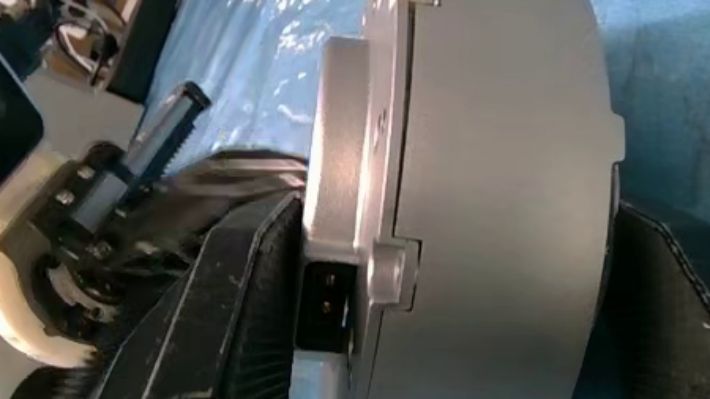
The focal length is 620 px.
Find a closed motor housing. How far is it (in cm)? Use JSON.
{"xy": [483, 229], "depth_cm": 7.5}
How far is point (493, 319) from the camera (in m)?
0.076
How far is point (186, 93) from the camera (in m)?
0.215
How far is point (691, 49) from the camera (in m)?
0.111
